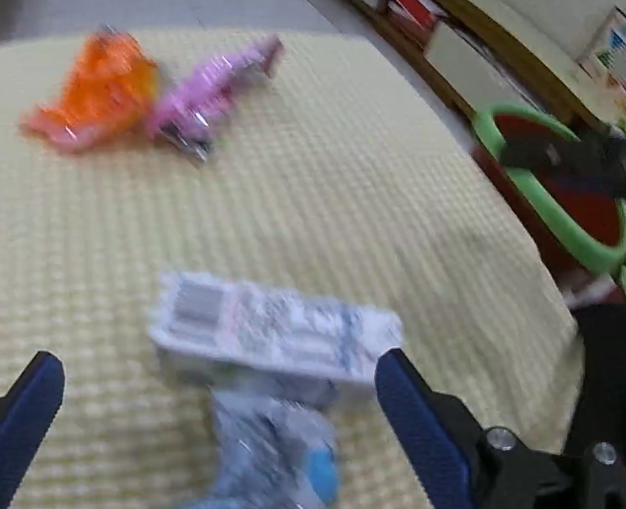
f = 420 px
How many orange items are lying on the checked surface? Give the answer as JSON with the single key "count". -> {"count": 1}
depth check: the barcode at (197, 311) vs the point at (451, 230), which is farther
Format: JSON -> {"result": "point at (451, 230)"}
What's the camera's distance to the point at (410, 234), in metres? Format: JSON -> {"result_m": 0.304}
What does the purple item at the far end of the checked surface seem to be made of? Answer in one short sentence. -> It seems to be made of shiny, crinkled plastic or foil.
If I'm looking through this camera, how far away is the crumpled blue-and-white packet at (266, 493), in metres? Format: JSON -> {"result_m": 0.148}
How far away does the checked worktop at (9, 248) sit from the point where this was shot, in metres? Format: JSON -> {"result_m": 0.195}
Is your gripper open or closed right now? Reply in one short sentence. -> My gripper is open.
